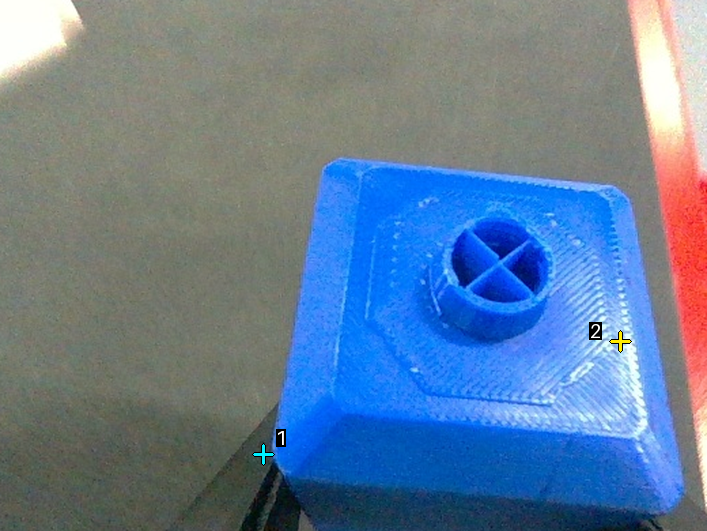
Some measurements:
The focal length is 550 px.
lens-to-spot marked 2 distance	3 inches
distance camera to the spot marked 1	3 inches
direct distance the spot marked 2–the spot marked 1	2 inches
